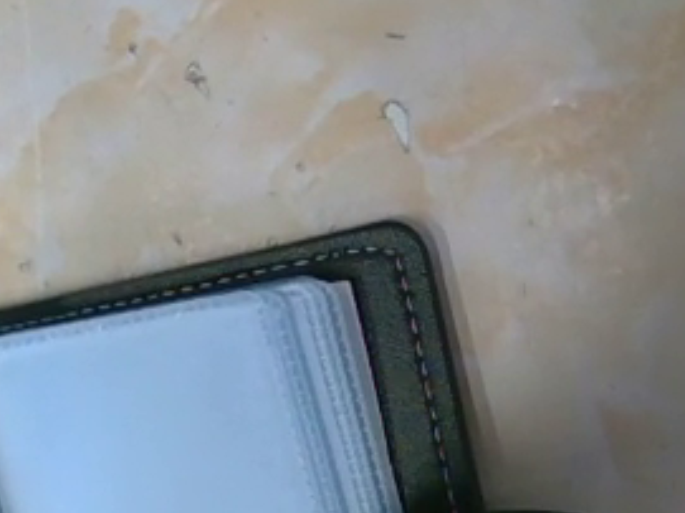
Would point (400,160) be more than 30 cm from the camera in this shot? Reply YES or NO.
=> NO.
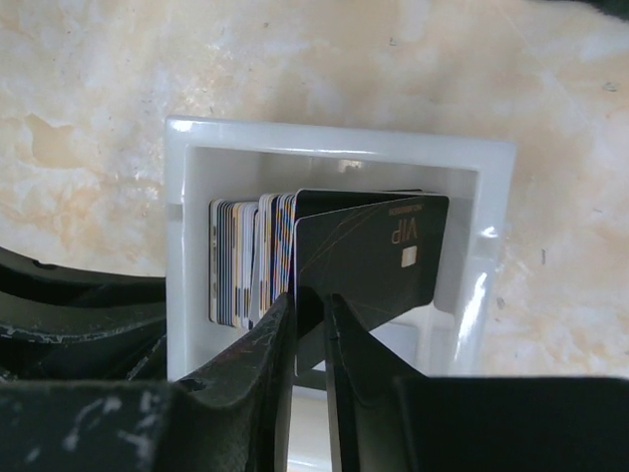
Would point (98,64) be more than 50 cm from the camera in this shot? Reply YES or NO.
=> NO.
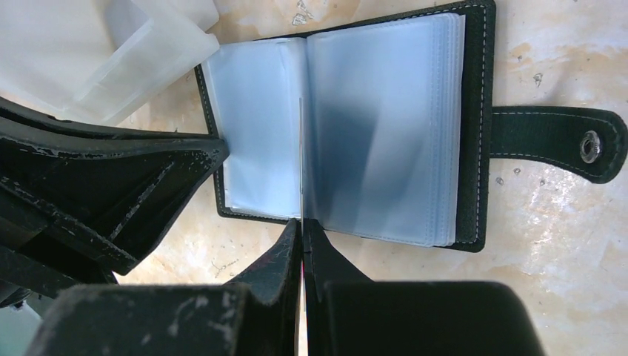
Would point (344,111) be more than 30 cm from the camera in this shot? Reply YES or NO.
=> NO.
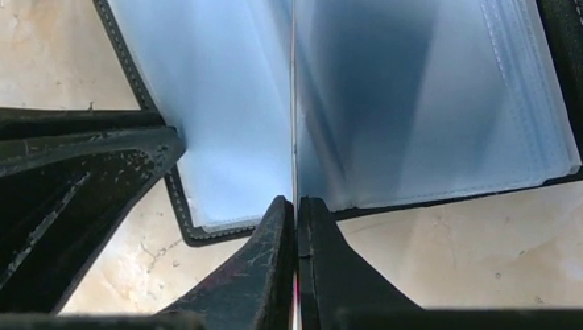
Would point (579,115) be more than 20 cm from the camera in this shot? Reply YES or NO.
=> NO.
